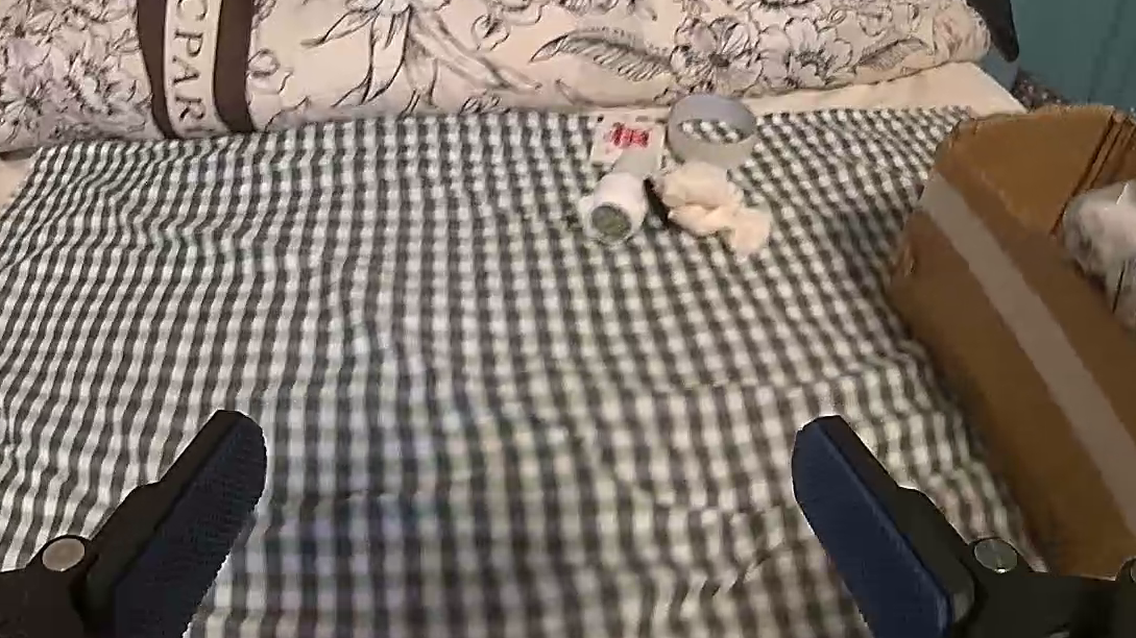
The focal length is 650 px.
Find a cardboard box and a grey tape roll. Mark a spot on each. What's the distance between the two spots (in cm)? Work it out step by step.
Cardboard box: pixel (989, 252), depth ≈ 29.5 cm
Grey tape roll: pixel (705, 106), depth ≈ 57.0 cm
Difference across the image ≈ 16.1 cm
Depth difference = 57.0 - 29.5 = 27.5 cm
Total distance = √(difference across the image² + depth difference²) = √(16.1² + 27.5²) = 31.9 cm
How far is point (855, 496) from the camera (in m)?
0.083
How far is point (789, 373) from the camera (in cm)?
37.4
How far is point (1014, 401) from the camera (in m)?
0.285
